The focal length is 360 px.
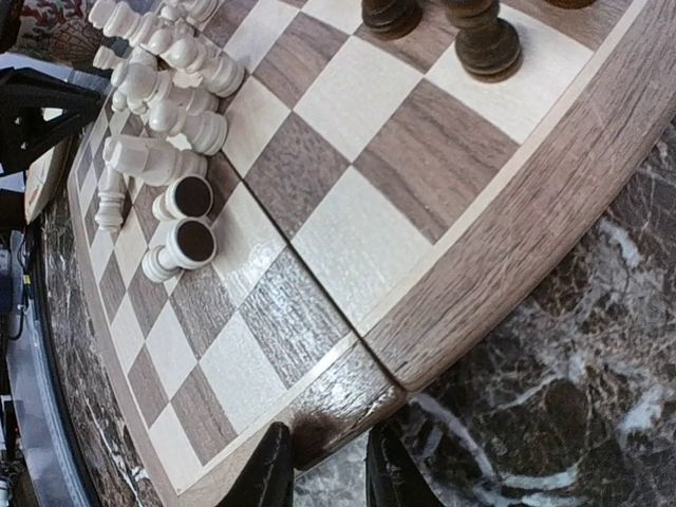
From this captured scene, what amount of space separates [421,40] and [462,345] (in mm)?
81

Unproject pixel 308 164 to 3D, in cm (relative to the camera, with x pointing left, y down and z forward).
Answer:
(0.6, -2.6, 10.2)

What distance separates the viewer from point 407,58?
88 millimetres

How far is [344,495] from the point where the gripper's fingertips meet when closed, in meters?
0.040

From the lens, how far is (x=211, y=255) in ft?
0.381

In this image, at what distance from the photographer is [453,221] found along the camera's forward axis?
7.6 cm

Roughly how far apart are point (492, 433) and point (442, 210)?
66 millimetres

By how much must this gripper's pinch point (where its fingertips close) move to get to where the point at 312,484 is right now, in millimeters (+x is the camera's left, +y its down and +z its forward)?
(7, 35, 25)

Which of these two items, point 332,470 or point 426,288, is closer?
point 426,288

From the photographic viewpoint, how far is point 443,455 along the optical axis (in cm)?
9.5

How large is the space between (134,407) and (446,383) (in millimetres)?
145

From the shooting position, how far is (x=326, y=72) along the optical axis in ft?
0.342

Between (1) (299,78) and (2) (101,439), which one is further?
(2) (101,439)

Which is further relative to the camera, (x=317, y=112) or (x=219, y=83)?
(x=219, y=83)

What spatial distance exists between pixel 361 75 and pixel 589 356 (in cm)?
10.1

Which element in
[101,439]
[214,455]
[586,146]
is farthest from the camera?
[101,439]

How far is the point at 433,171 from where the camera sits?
8.0 centimetres

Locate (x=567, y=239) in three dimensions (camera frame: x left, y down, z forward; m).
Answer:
(-0.050, -0.003, 0.064)

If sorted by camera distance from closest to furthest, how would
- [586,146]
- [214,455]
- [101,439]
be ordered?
[586,146] → [214,455] → [101,439]

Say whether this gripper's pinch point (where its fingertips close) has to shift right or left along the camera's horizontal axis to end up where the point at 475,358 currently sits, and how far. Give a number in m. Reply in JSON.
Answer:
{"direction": "right", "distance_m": 0.041}

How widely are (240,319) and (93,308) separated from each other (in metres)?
0.138

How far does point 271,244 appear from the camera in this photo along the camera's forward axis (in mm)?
105

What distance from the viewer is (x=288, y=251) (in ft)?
0.333

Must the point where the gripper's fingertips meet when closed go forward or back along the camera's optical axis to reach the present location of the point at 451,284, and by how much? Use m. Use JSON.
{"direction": "back", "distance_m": 0.019}

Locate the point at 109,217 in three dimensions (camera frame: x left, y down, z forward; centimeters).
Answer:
(11.5, -2.0, 16.6)

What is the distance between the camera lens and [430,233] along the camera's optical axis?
0.078 metres
